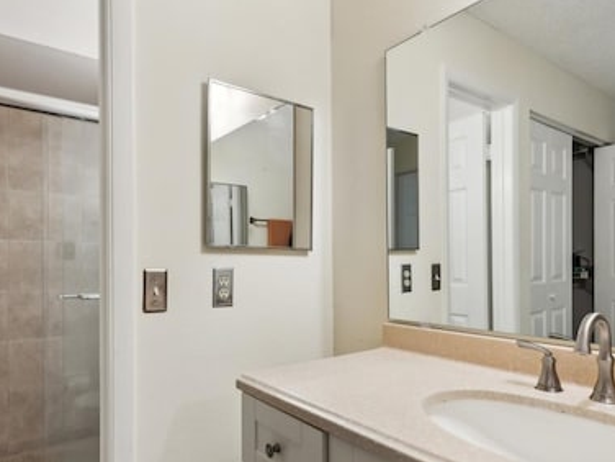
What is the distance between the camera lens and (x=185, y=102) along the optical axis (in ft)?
4.41

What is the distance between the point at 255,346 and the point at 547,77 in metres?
1.10

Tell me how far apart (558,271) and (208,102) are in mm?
1049

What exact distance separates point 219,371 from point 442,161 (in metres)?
0.92

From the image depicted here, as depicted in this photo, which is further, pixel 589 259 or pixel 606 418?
pixel 589 259

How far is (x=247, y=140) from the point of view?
4.76 ft

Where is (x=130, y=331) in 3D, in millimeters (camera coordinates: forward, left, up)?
(1183, 479, -272)

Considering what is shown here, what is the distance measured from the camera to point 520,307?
1175mm

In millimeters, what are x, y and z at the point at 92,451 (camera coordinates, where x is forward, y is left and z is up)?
(2166, 1087, -1110)

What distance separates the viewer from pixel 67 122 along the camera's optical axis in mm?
2562

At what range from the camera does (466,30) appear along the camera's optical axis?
4.33 feet

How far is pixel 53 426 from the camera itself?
7.56 feet

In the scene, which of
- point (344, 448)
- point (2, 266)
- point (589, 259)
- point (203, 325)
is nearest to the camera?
point (344, 448)

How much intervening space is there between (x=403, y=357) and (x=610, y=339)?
53 centimetres

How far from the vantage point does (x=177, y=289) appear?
1.29m

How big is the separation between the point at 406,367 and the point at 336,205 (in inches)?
26.8

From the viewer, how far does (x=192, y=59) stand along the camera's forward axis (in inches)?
53.8

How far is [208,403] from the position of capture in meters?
1.32

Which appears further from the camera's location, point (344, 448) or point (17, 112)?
point (17, 112)

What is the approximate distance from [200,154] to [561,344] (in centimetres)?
107

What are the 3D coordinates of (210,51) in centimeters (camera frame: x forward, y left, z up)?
(141, 30, 54)

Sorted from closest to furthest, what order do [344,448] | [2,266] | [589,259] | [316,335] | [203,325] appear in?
[344,448]
[589,259]
[203,325]
[316,335]
[2,266]

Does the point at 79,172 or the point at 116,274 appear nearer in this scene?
the point at 116,274
